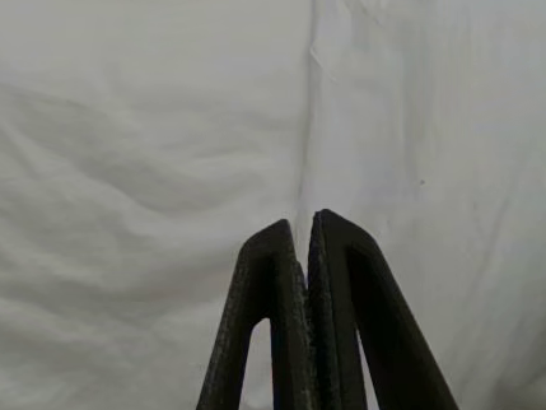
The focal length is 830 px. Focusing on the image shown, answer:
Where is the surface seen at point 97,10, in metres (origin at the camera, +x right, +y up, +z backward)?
(-0.118, 0.129, -0.563)

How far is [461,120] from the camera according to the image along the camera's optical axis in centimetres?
50.0

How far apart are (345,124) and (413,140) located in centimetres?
4.3

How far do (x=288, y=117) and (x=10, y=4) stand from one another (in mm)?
203

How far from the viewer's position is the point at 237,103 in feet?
1.752

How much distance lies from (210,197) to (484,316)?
7.10 inches

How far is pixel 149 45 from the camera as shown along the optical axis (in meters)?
0.546

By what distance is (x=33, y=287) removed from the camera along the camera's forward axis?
1.749 ft

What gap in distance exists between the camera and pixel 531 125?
1.621ft

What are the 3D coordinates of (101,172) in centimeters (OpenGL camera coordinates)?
(-10.9, 2.0, -52.6)

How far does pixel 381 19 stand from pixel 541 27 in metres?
0.096

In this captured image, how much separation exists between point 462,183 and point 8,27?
0.305 meters

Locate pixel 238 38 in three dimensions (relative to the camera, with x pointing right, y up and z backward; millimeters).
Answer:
(-23, 107, -553)

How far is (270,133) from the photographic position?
53.0 cm

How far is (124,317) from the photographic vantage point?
0.539m

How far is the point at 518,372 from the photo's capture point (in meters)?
0.512

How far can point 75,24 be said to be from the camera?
0.552m

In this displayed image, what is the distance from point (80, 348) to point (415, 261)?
228 millimetres
